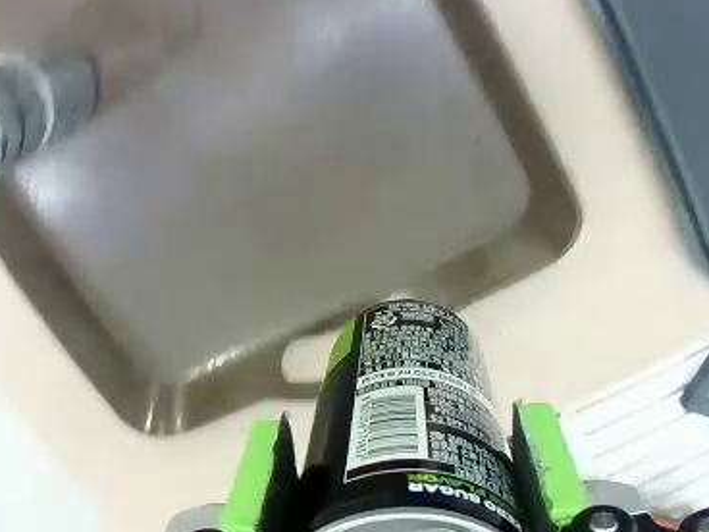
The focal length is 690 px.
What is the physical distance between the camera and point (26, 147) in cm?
26.3

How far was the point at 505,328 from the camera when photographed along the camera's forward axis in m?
0.387

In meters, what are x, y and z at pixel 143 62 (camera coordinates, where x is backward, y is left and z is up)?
(-0.328, 0.106, 0.101)

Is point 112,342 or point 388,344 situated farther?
point 112,342

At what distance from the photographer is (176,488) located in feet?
1.462

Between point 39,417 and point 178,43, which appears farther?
point 39,417

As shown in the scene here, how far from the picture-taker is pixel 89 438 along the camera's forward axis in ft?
1.414

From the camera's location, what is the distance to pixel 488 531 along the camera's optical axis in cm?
9.9

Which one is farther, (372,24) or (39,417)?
(39,417)

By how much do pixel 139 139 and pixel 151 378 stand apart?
14.5 cm

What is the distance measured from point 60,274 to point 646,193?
330 mm

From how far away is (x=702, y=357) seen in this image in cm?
56.0

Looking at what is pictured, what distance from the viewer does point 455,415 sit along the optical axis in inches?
5.14

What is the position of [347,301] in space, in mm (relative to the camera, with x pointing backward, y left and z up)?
(-380, 4, -20)

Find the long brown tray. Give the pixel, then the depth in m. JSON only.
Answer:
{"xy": [340, 151], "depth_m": 0.345}

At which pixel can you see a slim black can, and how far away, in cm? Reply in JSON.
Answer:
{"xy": [405, 382], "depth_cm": 14.1}

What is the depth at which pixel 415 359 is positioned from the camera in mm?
151

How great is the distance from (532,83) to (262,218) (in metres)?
0.155

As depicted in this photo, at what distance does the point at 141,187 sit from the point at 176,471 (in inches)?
7.71
